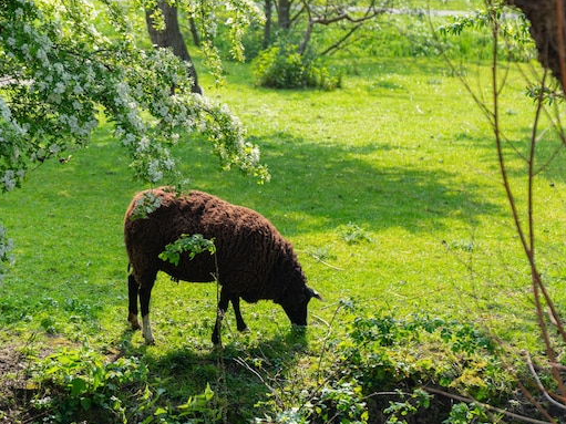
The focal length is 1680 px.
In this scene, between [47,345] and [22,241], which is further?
[22,241]

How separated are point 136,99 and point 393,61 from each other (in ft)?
154

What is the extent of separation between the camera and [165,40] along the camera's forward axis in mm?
36670

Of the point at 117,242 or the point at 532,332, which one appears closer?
the point at 532,332

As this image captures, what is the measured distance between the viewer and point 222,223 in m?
17.9

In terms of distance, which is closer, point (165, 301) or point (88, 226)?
point (165, 301)

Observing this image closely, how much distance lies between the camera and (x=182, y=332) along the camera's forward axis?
745 inches

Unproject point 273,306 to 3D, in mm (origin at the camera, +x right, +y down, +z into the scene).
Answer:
(-126, 1188, 21230)

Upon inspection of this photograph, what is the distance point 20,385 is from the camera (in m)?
15.4

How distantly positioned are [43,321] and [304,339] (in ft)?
10.2

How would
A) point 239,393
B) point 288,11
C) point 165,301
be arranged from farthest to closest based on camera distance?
point 288,11, point 165,301, point 239,393

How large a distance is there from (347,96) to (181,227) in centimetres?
3279

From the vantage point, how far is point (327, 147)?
3912cm

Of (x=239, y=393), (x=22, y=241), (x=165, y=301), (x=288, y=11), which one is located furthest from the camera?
(x=288, y=11)

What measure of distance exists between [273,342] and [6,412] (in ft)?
14.6

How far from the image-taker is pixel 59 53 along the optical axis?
1430 centimetres

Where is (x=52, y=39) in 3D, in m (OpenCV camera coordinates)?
(-1.98, -1.48, 14.41)

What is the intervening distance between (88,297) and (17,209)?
7687 mm

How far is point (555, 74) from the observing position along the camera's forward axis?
22.5ft

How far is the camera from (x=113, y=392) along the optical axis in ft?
50.8

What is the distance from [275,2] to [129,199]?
79.7 feet

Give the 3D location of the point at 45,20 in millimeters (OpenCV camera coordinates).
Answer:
(-2083, -1684, 14767)

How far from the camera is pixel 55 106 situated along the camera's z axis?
13829 mm
